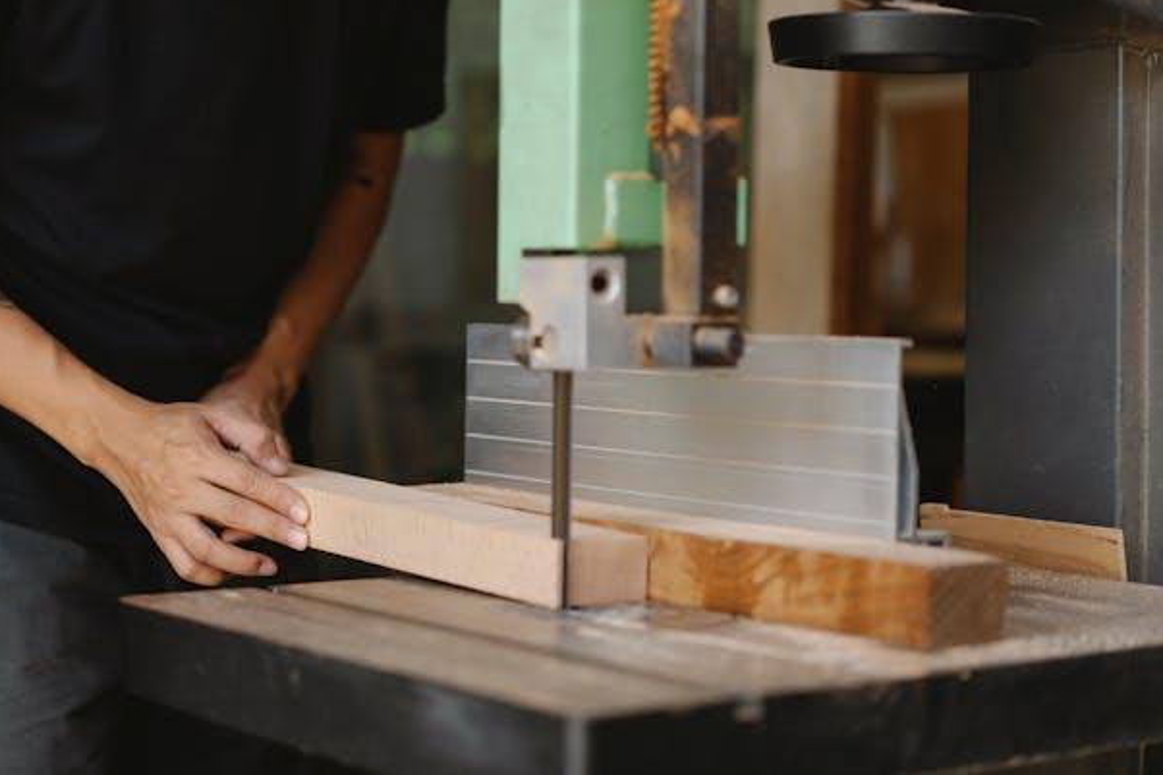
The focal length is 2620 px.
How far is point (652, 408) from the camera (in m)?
1.867
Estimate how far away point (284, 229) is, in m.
2.263
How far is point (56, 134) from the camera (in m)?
2.109
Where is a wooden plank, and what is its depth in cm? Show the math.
Position in the image: (800, 571)
Edges: (435, 489), (1003, 617)
Size in the image = √((1003 − 435)² + (617 − 489)²) = 582 px
True size ≈ 36.7 cm
Distance from the camera = focal length × true size / size in the image = 2620 × 36.7 / 582 = 165.2 cm
